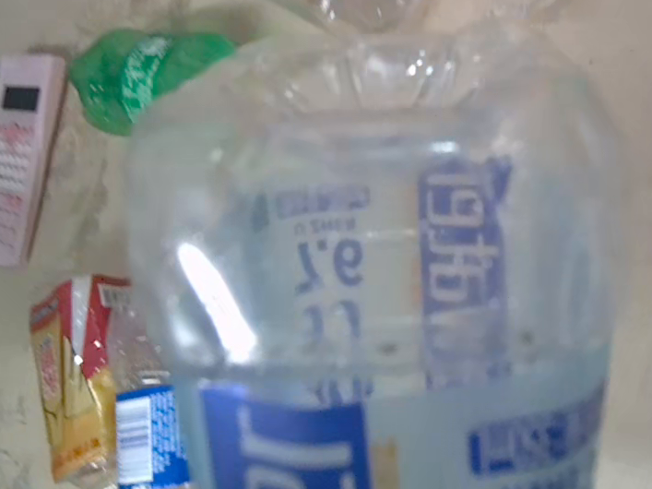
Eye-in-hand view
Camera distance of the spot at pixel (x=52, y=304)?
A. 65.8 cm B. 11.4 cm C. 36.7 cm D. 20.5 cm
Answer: C
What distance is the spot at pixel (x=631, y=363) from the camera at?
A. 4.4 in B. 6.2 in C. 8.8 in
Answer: C
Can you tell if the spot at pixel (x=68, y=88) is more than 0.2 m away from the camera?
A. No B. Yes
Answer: B
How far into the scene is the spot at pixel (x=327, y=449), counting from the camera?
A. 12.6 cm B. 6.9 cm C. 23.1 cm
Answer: B
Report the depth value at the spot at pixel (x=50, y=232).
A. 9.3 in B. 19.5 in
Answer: B
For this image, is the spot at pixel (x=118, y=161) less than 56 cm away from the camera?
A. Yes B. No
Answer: A
